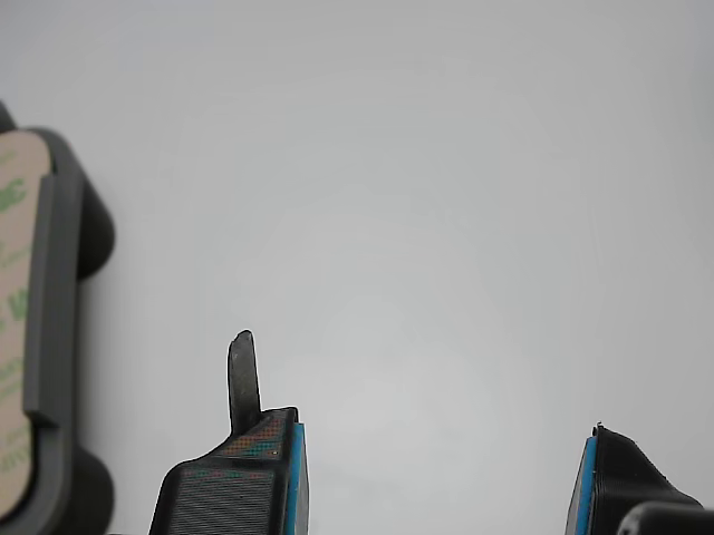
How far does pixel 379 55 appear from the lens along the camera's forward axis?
1.100 ft

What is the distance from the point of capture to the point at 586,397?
26.2 cm

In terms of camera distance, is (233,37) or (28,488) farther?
(233,37)

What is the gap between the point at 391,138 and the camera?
0.316 meters

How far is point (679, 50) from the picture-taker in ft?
1.078

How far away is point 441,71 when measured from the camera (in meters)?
0.328

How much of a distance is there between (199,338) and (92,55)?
0.570 ft

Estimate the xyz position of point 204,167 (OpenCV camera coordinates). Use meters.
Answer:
(-0.069, -0.050, 0.316)

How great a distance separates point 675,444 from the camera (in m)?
0.252

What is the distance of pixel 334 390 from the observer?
0.886ft

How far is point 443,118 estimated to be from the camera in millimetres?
318

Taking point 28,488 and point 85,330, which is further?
point 85,330

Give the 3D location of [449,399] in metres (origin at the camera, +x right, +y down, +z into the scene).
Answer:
(0.028, 0.040, 0.266)

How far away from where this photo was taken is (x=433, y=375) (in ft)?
0.886

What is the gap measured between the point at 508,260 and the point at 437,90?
87 mm

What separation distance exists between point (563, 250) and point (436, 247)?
0.049m

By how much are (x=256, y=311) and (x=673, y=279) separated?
16.1 cm

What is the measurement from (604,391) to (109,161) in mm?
228

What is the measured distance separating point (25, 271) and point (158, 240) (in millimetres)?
66

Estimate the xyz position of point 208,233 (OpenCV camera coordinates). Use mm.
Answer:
(-64, -21, 303)
